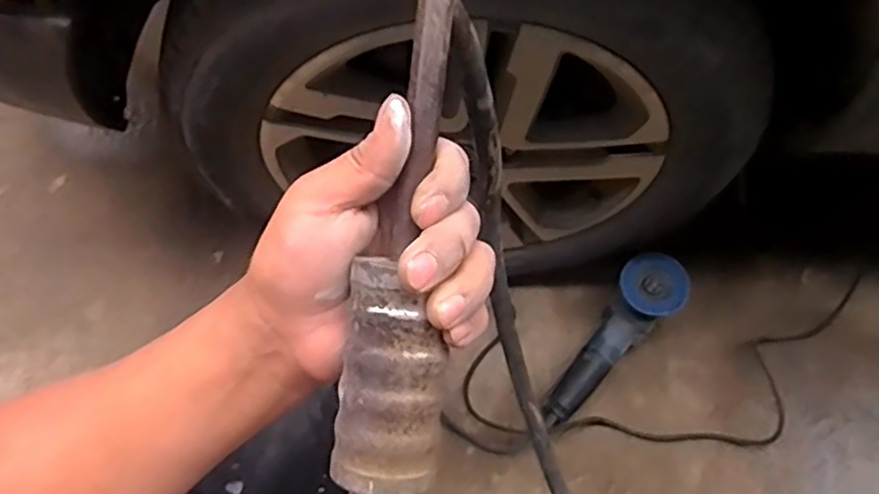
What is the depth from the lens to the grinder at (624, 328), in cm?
104.0
